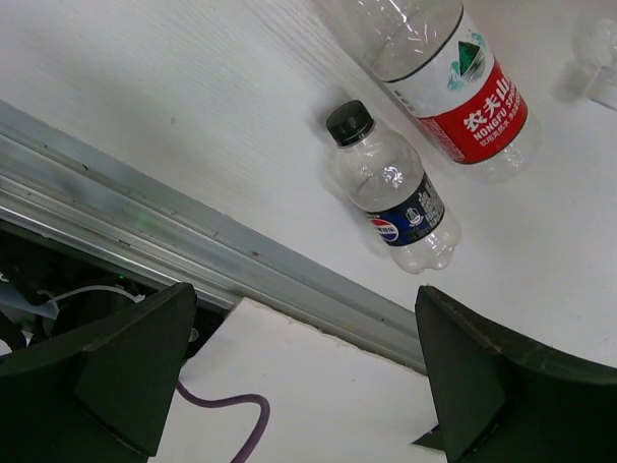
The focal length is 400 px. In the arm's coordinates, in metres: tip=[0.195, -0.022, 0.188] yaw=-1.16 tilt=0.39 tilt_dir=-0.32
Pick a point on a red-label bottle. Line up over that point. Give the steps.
Red-label bottle: at (447, 71)
Where the gripper would land: (247, 137)
Gap right in the picture: about 0.115 m
Gap up in the picture: about 0.051 m
Picture right, in the arm's axes = (cos(yaw), sin(yaw)) = (cos(-1.16), sin(-1.16)) = (0.399, -0.917)
Picture up, in the arm's axes = (-sin(yaw), cos(yaw)) = (0.917, 0.399)
Move = gap right * picture right + gap up * picture up = 0.115 * (0.399, -0.917) + 0.051 * (0.917, 0.399) = (0.093, -0.085) m
New position = tip + move = (0.195, -0.022) + (0.093, -0.085) = (0.288, -0.107) m
Length of the move = sqrt(0.093^2 + (-0.085)^2) = 0.126 m
Lined up to begin with (within 0.02 m)? 0.126 >= 0.02, so no
